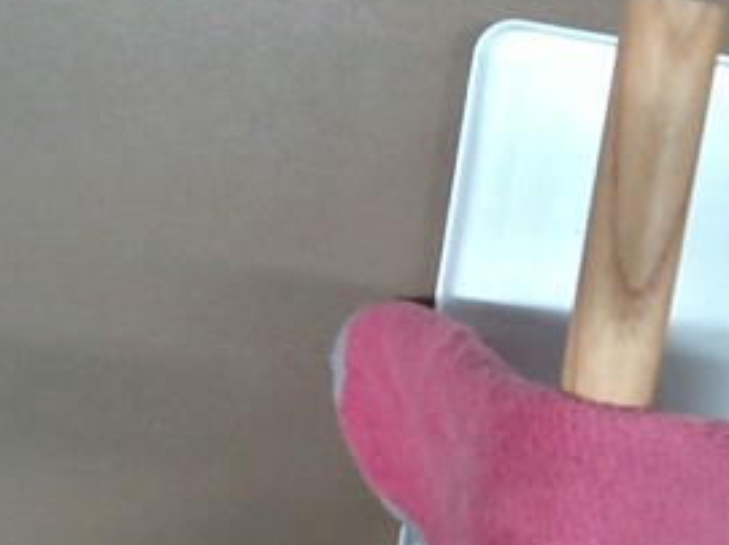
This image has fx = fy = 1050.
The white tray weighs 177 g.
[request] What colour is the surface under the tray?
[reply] Brownish grey
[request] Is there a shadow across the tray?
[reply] Yes, a shadow falls across part of the tray.
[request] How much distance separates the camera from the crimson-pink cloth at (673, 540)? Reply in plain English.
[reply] Seen from the camera, the crimson-pink cloth at (673, 540) lies at a depth of 159 millimeters.
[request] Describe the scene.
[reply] A pink, fabric-like item lies at the bottom right, in front of a white tray with rounded corners. A light wooden bar extends from the top edge down to the pink item. The surface around them is a plain brownish grey.
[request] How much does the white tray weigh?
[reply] 177 g
